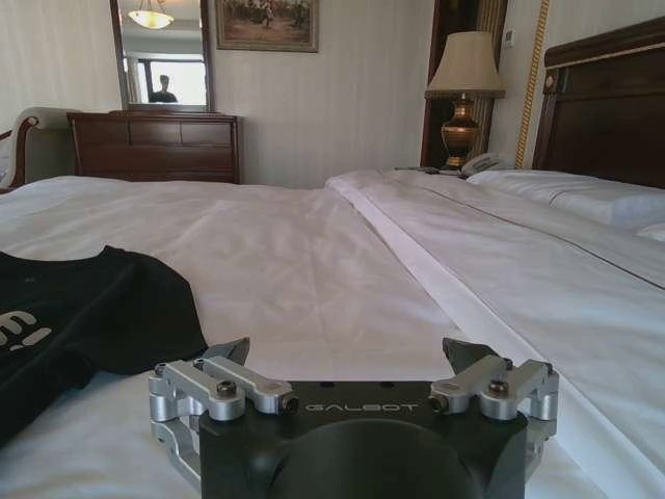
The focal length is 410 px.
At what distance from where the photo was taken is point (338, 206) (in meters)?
1.13

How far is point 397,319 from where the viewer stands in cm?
51.4

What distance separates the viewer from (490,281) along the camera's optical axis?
494mm

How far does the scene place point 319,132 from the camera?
132.97 inches

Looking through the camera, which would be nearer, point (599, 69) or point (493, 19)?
point (599, 69)

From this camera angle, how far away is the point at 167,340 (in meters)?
0.44

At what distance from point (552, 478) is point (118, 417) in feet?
1.07

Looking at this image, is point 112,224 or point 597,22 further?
point 597,22

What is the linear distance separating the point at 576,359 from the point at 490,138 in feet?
7.39

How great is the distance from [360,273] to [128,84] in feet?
10.41

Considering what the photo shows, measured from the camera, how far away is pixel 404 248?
0.71 metres

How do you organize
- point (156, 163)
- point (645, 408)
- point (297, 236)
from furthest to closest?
point (156, 163)
point (297, 236)
point (645, 408)

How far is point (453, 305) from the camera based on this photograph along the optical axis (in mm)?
515

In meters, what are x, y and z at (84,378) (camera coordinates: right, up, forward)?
(-0.219, -0.114, 0.364)

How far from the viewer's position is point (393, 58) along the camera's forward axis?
3262 mm

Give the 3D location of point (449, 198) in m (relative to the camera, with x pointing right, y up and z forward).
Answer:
(0.285, 0.127, 0.951)

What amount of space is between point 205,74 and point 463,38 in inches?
77.37

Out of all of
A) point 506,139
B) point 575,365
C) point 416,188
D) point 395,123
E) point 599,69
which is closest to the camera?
point 575,365

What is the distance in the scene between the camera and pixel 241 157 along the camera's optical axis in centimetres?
321.1

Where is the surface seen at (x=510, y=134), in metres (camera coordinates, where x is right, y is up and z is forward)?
(0.961, 0.618, 2.125)

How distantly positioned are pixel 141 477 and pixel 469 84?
2202 mm

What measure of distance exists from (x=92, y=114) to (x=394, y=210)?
8.823 ft

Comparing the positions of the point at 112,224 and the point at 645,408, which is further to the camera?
the point at 112,224
